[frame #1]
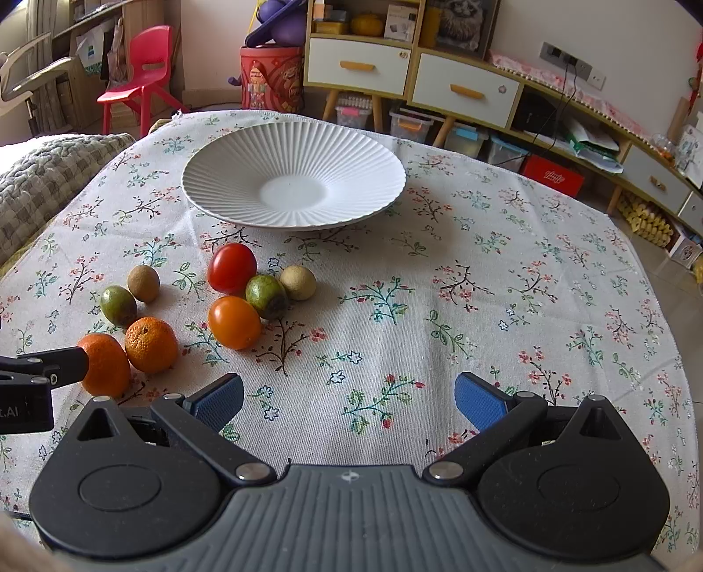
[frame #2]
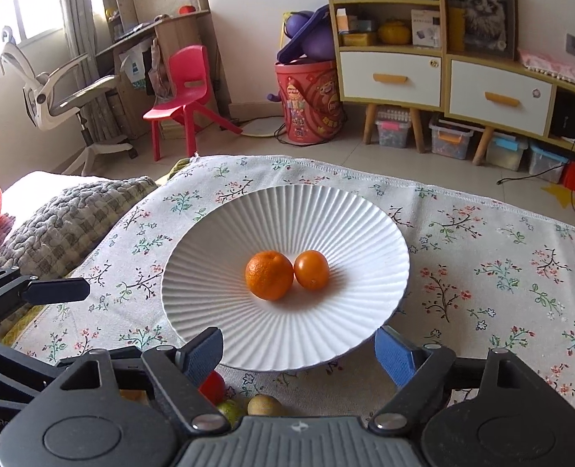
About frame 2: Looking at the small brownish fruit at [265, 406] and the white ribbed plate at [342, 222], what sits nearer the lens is the small brownish fruit.
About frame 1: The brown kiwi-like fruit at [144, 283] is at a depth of 8.0 inches.
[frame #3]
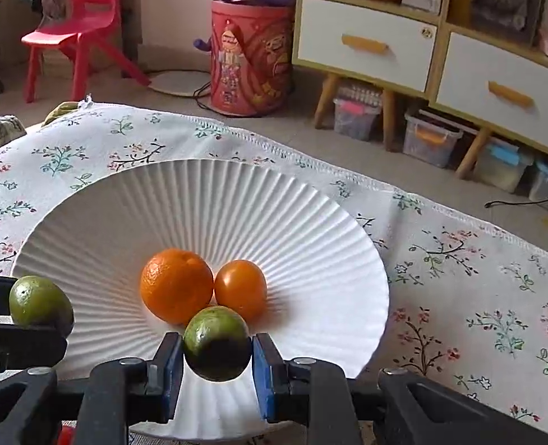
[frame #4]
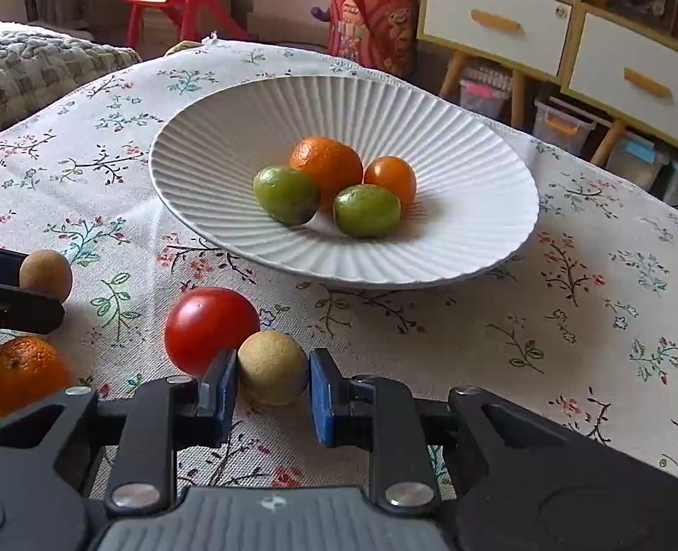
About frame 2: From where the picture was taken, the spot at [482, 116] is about 33.1 inches away.
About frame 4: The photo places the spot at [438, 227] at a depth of 9.3 inches.
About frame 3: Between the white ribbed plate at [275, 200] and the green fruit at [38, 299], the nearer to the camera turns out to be the green fruit.
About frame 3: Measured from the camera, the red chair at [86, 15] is 48.9 inches away.
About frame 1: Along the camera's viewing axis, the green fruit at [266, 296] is 8.1 inches out.
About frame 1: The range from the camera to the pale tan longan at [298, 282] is 8.7 inches.
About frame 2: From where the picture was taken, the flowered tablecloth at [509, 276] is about 9.6 inches away.
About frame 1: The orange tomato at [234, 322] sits 7.5 inches from the camera.
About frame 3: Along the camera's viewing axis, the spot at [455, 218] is 14.1 inches out.
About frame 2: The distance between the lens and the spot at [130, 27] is 63.8 inches.
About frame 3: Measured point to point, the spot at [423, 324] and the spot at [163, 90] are 51.2 inches apart.
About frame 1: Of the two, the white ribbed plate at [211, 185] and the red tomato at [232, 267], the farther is the white ribbed plate.
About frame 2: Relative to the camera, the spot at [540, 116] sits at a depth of 27.7 inches.
